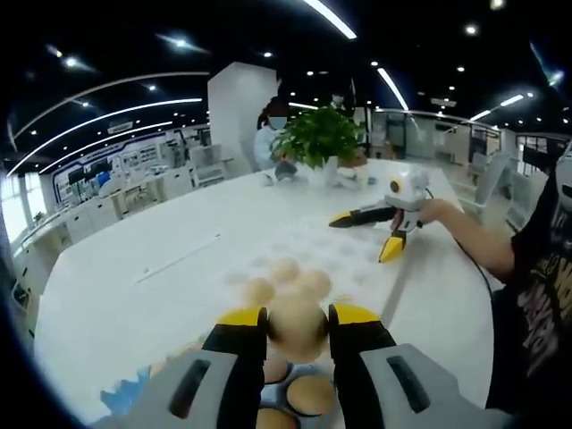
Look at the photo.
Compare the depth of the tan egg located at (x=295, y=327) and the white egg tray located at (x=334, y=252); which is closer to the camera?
the tan egg
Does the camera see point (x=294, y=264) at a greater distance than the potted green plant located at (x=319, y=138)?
no
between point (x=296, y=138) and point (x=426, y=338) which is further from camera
point (x=296, y=138)
